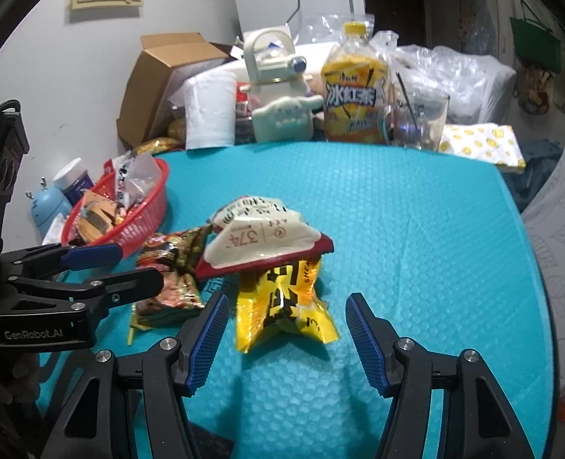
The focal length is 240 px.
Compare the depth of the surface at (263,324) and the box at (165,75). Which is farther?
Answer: the box at (165,75)
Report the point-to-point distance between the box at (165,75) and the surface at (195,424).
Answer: 499 millimetres
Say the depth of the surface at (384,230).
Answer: 210 millimetres
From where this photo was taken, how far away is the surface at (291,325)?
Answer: 137 millimetres
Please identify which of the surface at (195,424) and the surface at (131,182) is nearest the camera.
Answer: the surface at (195,424)
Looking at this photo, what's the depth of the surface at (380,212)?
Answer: 224 millimetres
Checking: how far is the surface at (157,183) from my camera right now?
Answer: 250 millimetres
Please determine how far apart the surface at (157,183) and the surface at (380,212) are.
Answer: 251 millimetres
